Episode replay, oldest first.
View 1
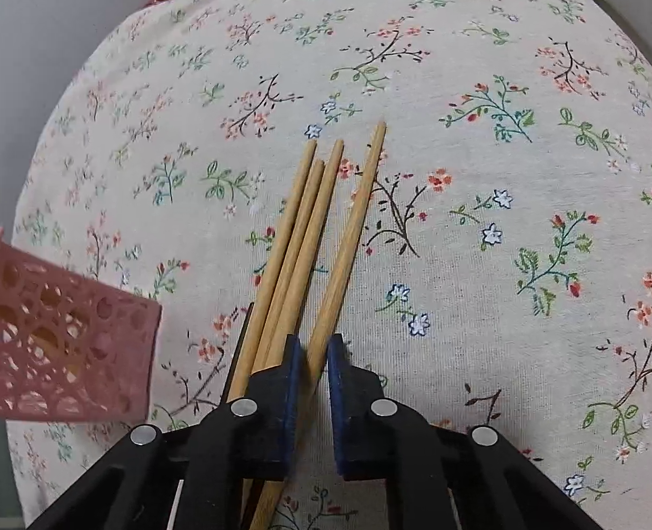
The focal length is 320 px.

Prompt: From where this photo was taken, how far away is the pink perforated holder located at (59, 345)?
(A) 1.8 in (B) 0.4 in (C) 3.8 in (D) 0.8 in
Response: (C)

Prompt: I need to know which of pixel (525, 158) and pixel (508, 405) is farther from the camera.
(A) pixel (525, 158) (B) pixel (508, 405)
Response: (A)

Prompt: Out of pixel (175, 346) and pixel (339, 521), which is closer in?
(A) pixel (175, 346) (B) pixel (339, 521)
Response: (B)

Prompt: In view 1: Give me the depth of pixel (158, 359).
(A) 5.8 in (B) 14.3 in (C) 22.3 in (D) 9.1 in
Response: (A)

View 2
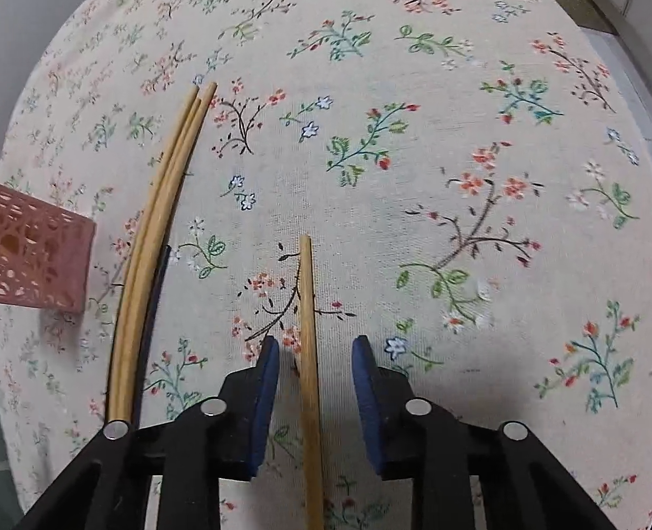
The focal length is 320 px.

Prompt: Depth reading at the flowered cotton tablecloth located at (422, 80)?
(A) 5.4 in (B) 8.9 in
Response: (A)

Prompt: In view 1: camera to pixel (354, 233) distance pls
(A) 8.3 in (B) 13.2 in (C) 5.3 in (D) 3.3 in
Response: (C)

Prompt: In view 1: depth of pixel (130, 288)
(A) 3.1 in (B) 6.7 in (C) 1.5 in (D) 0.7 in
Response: (B)

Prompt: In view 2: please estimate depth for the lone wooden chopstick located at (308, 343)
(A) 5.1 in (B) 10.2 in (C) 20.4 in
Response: (A)

